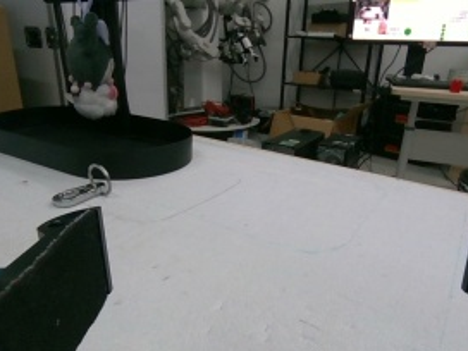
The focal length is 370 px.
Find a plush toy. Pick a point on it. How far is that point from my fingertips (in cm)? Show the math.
Where the fingertips would meet: pixel (275, 234), depth ≈ 11.2 cm
Plush toy: pixel (90, 62), depth ≈ 45.6 cm
Ahead = object depth - fingertip depth = 45.6 - 11.2 = 34.4 cm
Right of the fingertips ≈ -19.9 cm
Down from the fingertips ≈ -18.5 cm
Distance = √(ahead² + right² + down²) = √(34.4² + (-19.9)² + (-18.5)²) = 43.8 cm
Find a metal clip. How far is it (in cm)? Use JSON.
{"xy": [80, 193], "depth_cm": 32.5}
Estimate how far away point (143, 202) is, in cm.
32.5
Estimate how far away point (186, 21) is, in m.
2.698
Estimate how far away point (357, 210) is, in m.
0.325
